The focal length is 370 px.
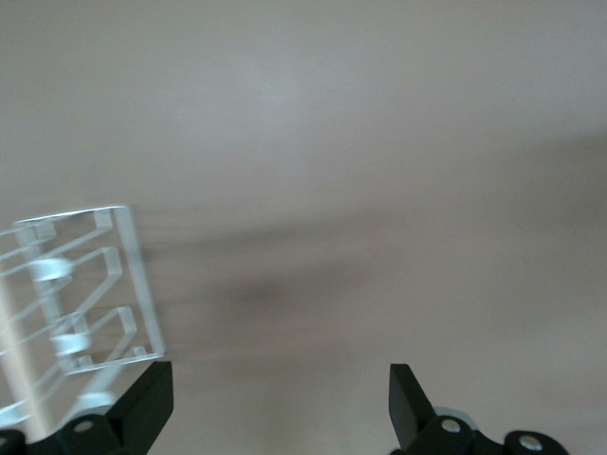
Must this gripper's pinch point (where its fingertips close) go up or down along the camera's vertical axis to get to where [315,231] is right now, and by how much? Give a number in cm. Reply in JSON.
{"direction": "up", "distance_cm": 6.2}

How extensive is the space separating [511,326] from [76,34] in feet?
2.432

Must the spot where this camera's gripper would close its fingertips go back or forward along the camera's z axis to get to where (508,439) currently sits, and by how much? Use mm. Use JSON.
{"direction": "back", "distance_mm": 63}

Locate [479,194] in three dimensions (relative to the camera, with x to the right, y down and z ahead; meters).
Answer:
(0.253, -0.054, 0.536)

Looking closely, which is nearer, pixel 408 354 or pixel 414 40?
pixel 414 40

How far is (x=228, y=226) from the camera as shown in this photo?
1.681 feet

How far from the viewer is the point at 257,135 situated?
491 millimetres

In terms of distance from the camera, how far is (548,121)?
522mm

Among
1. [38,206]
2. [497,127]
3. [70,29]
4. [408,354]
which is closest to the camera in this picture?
[70,29]

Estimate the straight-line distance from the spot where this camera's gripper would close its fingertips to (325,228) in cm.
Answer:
36.9

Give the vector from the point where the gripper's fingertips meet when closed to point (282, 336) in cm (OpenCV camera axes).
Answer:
(-2.6, 9.7, 39.0)

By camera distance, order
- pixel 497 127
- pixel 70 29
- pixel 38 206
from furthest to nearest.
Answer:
pixel 497 127, pixel 38 206, pixel 70 29

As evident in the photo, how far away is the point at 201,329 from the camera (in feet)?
1.772

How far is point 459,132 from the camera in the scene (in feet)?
1.688

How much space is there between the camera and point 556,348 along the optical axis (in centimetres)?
60.2

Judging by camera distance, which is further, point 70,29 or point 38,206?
point 38,206

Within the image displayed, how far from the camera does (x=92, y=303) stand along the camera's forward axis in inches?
20.34

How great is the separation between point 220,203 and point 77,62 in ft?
0.806

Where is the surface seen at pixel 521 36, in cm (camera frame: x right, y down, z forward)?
(29.2, -26.5, 49.5)

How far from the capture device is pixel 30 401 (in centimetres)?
36.2

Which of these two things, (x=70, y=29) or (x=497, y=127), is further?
(x=497, y=127)

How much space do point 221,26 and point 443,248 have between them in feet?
1.415

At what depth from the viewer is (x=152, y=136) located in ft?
1.572

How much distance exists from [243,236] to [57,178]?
0.254m

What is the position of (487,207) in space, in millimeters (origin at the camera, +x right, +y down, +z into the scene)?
(267, -36, 541)

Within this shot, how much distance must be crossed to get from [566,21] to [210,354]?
68.7 cm

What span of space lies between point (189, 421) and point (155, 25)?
56.5 centimetres
